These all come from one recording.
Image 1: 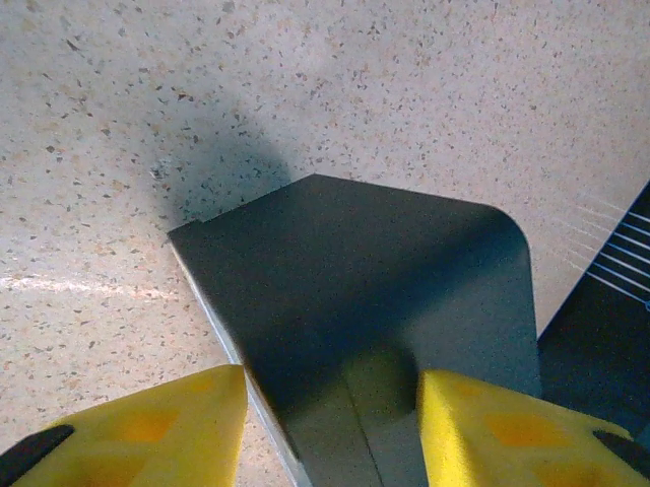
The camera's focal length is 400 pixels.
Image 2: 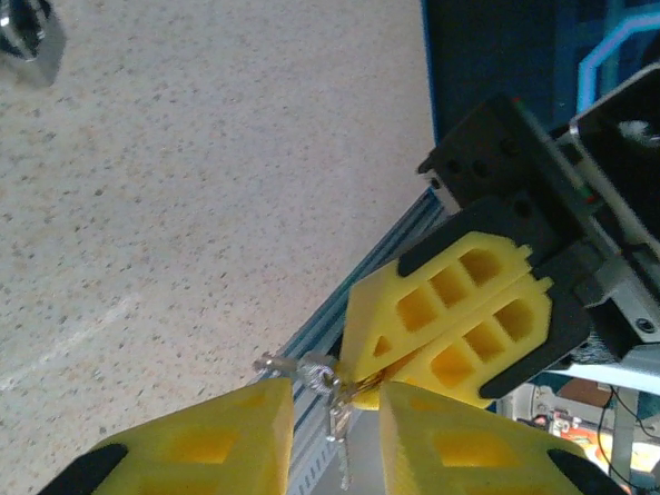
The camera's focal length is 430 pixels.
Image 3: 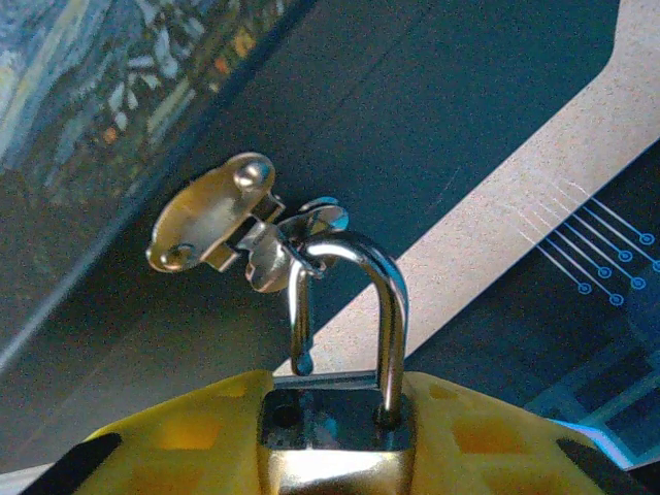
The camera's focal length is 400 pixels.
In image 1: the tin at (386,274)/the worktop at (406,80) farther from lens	the worktop
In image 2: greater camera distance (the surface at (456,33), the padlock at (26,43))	the surface at (456,33)
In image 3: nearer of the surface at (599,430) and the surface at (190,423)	the surface at (190,423)
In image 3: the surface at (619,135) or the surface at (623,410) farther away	the surface at (623,410)
